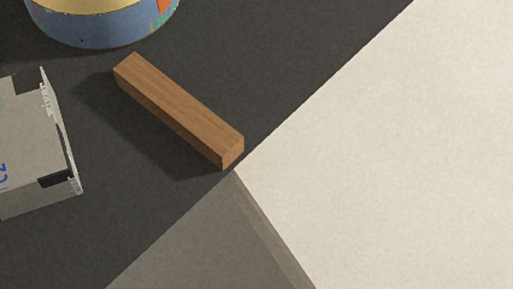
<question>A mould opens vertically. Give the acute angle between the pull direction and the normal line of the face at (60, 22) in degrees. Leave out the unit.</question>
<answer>90</answer>
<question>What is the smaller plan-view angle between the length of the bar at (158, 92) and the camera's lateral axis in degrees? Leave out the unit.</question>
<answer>42</answer>
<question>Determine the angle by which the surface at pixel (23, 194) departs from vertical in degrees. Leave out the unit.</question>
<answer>0</answer>
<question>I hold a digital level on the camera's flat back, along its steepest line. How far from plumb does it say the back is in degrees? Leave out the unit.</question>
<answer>61</answer>
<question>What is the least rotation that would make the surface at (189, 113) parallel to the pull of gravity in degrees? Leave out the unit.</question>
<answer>90</answer>
